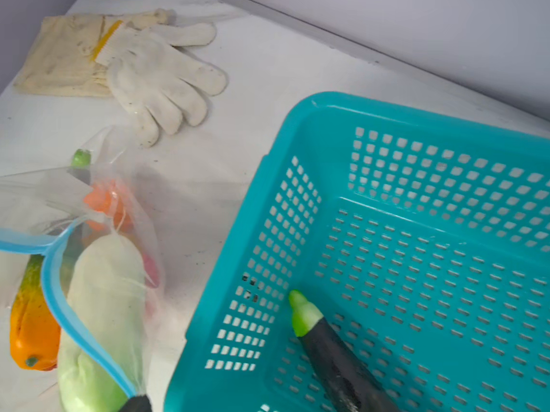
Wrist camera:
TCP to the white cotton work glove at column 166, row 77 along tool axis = 40.5 cm
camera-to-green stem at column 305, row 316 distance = 28.3 cm
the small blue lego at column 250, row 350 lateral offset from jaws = No small blue lego visible
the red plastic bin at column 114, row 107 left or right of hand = Not in view
